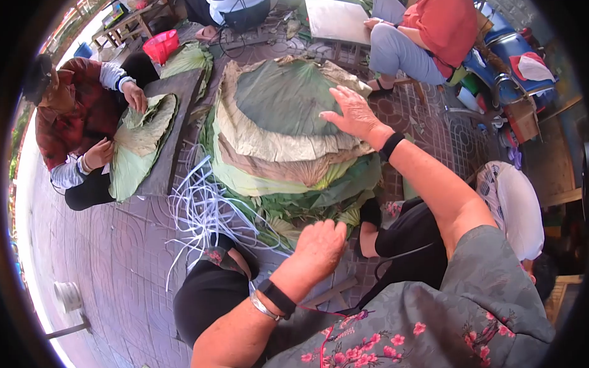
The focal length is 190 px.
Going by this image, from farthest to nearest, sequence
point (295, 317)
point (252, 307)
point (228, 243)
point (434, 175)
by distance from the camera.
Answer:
point (228, 243) > point (295, 317) > point (434, 175) > point (252, 307)

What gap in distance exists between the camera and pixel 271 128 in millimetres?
418

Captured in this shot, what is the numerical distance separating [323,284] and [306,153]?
0.582m

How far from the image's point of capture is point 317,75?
455 millimetres

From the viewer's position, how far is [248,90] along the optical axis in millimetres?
429

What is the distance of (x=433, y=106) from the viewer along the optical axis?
944 millimetres

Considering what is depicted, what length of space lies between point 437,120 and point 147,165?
1427 millimetres

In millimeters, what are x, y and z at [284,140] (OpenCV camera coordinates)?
(-22, -94, 416)

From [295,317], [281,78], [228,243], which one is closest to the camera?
[295,317]

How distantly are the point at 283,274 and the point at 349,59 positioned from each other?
117.5cm

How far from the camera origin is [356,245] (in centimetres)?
74.0

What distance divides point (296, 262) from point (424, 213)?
0.969ft

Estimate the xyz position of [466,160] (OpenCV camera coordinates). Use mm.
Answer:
(1107, -157, 880)

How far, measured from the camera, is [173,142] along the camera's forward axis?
46.0 centimetres

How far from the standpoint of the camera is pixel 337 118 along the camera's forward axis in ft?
1.266

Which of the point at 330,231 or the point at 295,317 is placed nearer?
the point at 330,231

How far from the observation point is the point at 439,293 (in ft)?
0.433

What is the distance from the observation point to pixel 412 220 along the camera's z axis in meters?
0.385

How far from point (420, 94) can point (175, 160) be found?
1271 millimetres

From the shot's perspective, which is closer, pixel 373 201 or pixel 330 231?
pixel 330 231

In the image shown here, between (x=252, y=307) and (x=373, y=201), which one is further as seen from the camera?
(x=373, y=201)

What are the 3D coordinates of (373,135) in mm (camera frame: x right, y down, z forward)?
(145, -90, 332)

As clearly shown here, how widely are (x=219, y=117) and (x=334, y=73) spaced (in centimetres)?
34.7
